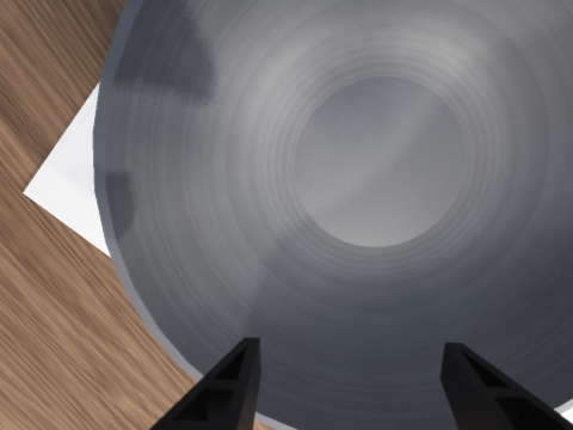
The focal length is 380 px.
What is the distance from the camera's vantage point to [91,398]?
19.2cm

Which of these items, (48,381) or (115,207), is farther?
(48,381)

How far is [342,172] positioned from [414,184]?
0.095 feet

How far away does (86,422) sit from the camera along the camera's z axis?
19.7cm

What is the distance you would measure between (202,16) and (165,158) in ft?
0.138

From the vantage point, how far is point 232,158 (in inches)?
5.43

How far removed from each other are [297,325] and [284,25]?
10.7 centimetres

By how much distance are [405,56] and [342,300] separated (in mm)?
95

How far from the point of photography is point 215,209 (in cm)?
13.8

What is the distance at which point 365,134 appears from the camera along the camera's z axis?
0.142m

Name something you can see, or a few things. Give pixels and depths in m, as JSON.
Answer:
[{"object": "bowl", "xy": [394, 194], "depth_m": 0.148}]

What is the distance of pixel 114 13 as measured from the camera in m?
0.138

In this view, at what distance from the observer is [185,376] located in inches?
7.32

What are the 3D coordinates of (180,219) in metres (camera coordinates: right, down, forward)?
(-0.035, 0.001, 0.127)

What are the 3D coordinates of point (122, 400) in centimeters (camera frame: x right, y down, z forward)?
(-8.2, 9.3, 19.2)

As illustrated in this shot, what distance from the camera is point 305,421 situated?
0.404 feet

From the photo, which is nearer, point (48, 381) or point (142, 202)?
point (142, 202)
